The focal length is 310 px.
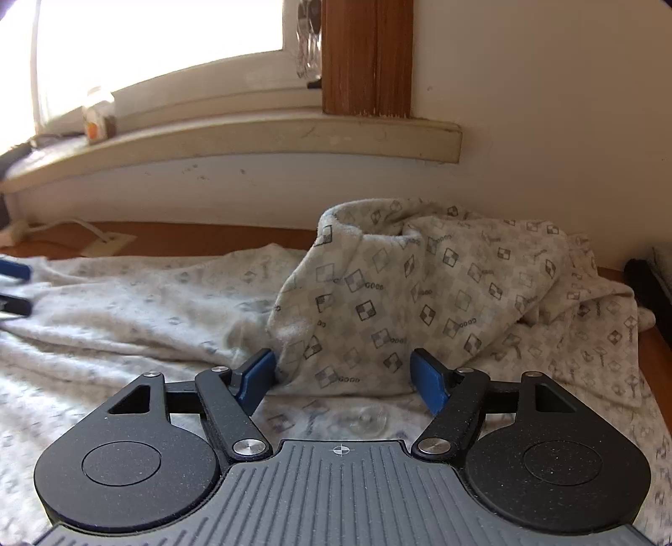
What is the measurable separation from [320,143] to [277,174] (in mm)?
69

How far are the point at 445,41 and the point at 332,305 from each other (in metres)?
0.218

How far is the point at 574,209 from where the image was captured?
0.236 metres

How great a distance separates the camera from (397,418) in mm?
123

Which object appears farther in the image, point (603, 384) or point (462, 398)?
point (603, 384)

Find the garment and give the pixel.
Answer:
[419, 294]

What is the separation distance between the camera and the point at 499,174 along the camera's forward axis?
235 millimetres

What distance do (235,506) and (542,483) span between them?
5.5 centimetres

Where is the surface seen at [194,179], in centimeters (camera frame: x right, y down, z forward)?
(-15.2, -10.5, 27.8)

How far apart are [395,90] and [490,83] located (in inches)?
3.14

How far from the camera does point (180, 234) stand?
29.7 cm

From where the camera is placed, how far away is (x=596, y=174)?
212mm

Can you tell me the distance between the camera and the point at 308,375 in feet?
0.421

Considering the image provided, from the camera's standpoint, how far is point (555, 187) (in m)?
0.230

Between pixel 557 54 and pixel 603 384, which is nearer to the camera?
pixel 603 384

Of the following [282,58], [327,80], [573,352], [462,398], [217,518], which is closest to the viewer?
[217,518]

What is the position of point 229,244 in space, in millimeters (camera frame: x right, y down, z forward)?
(-108, -36, 278)

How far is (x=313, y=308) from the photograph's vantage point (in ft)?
0.429
